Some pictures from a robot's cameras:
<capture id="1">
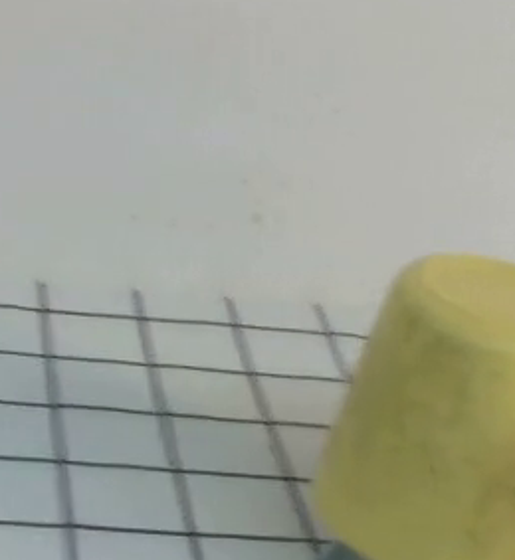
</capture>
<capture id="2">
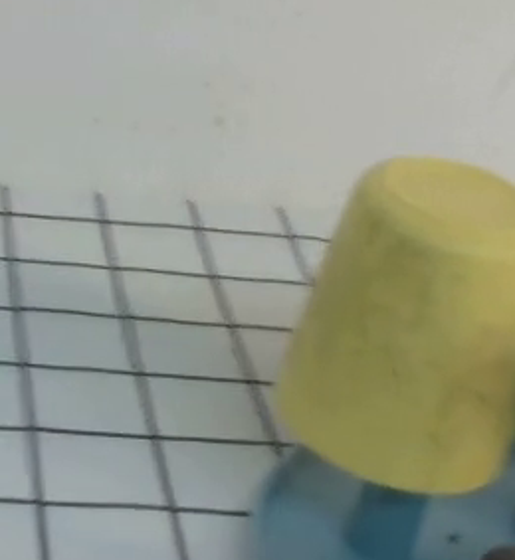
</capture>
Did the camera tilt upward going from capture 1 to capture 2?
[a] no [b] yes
a
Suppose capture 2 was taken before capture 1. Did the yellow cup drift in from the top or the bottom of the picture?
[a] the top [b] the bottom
a
